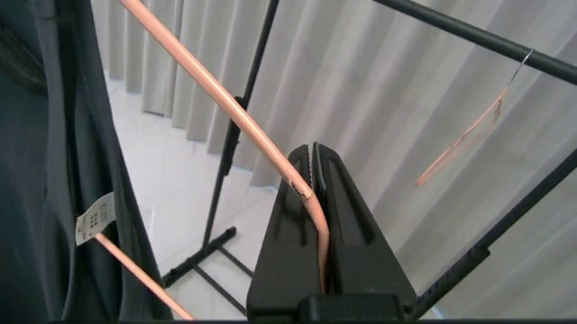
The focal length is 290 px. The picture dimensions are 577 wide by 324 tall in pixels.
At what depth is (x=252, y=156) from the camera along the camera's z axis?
1758 mm

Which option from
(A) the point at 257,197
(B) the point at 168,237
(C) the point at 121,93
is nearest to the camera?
(B) the point at 168,237

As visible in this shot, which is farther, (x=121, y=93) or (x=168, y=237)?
(x=121, y=93)

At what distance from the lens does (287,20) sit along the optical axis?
52.54 inches

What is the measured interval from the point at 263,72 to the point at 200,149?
677 millimetres

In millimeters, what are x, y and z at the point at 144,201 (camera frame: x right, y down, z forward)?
(-689, 186, 1408)

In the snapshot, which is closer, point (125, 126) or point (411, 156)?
point (411, 156)

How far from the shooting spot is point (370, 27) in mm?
1150

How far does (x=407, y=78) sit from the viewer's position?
1133 millimetres

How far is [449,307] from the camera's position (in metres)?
1.346

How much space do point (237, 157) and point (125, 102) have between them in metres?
0.941

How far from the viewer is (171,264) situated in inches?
46.91

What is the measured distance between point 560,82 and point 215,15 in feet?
4.753

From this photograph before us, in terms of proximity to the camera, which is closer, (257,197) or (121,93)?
(257,197)

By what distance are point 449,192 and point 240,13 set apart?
1261 millimetres

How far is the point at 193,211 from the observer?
144.9 cm

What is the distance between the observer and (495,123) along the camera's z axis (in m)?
1.009

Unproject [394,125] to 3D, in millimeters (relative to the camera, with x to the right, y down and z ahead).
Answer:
(453, -157, 1228)

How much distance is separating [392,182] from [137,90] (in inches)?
73.20

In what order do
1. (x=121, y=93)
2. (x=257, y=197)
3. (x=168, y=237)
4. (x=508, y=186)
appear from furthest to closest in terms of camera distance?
(x=121, y=93) > (x=257, y=197) > (x=168, y=237) > (x=508, y=186)

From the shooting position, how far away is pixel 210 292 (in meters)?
1.152

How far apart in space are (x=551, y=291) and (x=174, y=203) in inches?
63.73

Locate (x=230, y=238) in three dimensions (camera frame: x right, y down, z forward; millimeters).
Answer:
(-267, 356, 1379)
